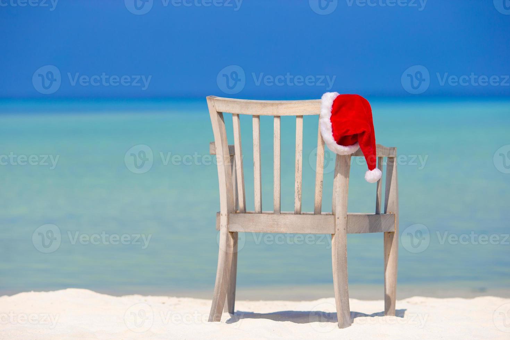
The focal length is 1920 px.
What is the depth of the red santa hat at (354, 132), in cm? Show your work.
Endpoints: (354, 94), (368, 182)
True span ≈ 35.2 cm
Apparent span = √((368 − 354)² + (182 − 94)²) = 89 px
Distance = focal length × true span / apparent span = 1920 × 35.2 / 89 = 759.4 cm
